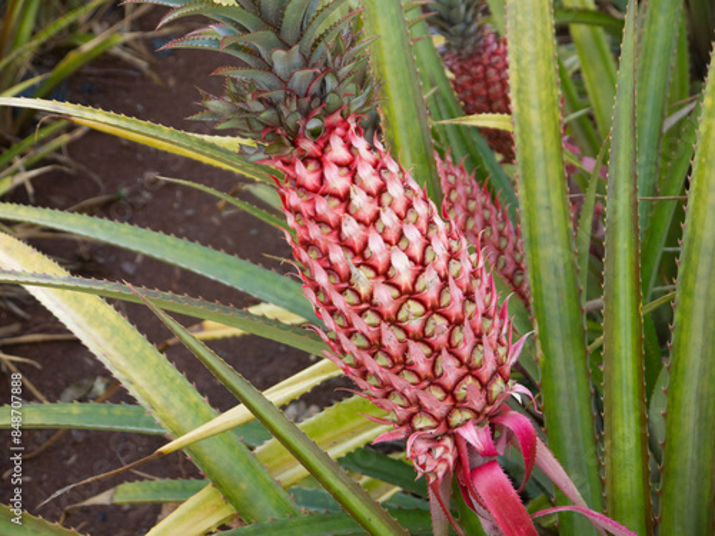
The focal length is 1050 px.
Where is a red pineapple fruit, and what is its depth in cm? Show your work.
Pixel: (485, 225)
Edges: (439, 159), (529, 298)
Apparent size = sqrt((529 - 439)^2 + (298 - 159)^2) = 166 px
Actual size ≈ 11.0 cm
Depth = focal length * actual size / apparent size = 1050 * 11.0 / 166 = 69.6 cm
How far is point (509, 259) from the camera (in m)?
0.71
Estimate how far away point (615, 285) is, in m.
0.58
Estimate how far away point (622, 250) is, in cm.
58.1
